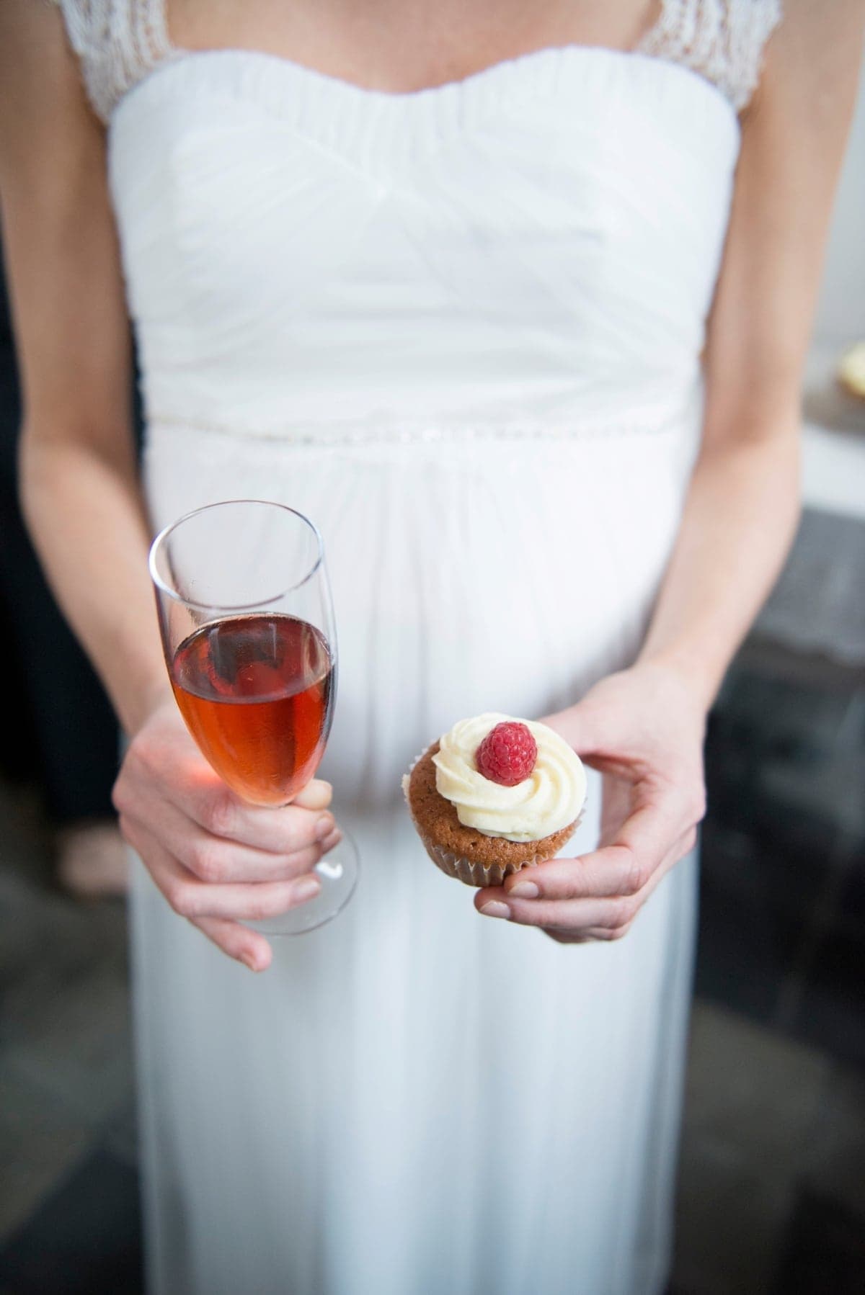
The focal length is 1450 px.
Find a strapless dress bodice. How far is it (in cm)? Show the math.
Location: (420, 243)
Endpoints: (125, 249), (721, 233)
Span in pixels = sqrt((721 - 125)^2 + (249 - 233)^2) = 596 px
Actual span: about 28.3 cm
Depth = focal length * actual span / span in pixels = 1450 * 28.3 / 596 = 68.9 cm
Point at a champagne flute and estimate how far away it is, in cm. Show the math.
Location: (256, 662)
Endpoints: (220, 503), (314, 926)
Span in pixels = sqrt((314 - 220)^2 + (926 - 503)^2) = 433 px
Actual span: about 16.9 cm
Depth = focal length * actual span / span in pixels = 1450 * 16.9 / 433 = 56.6 cm
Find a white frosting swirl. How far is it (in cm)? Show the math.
Location: (517, 801)
Endpoints: (433, 762), (582, 801)
Span in pixels = sqrt((582 - 433)^2 + (801 - 762)^2) = 154 px
Actual span: about 6.5 cm
Depth = focal length * actual span / span in pixels = 1450 * 6.5 / 154 = 61.2 cm
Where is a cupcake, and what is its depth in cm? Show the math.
Location: (494, 796)
Endpoints: (418, 833), (579, 759)
Span in pixels = sqrt((579 - 418)^2 + (833 - 759)^2) = 177 px
Actual span: about 7.4 cm
Depth = focal length * actual span / span in pixels = 1450 * 7.4 / 177 = 60.6 cm
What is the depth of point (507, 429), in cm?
72.7
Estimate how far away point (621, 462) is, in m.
0.740
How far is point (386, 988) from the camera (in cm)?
73.7
